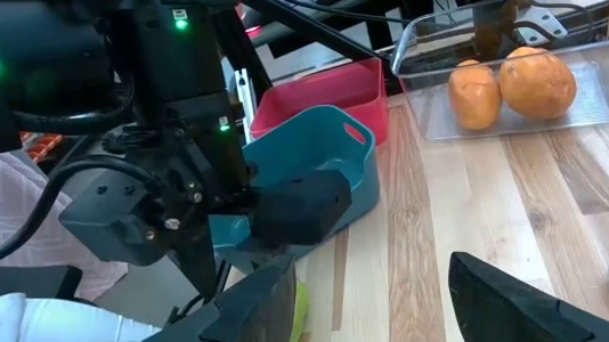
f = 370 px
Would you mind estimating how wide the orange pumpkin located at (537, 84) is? Maybe 8 cm.
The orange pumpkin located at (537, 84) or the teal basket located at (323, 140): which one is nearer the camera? The orange pumpkin is closer to the camera.
